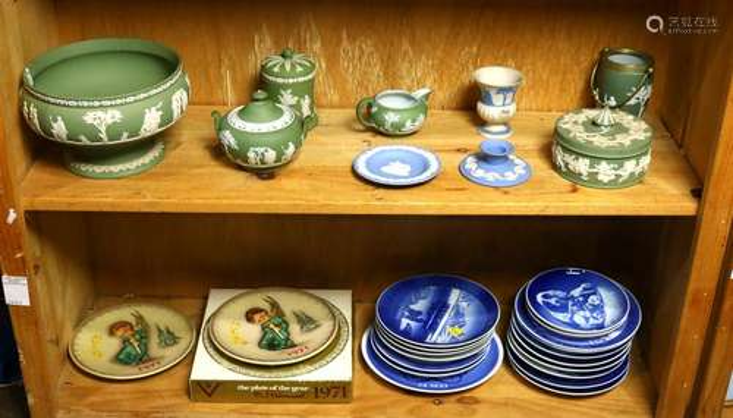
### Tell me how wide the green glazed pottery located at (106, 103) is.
About 0.22 metres

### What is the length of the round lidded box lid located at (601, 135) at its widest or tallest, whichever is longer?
About 0.13 metres

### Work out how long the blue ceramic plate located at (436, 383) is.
About 0.19 metres

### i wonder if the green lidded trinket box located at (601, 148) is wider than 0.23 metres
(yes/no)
No

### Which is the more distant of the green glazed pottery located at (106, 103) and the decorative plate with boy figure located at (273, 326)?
The decorative plate with boy figure

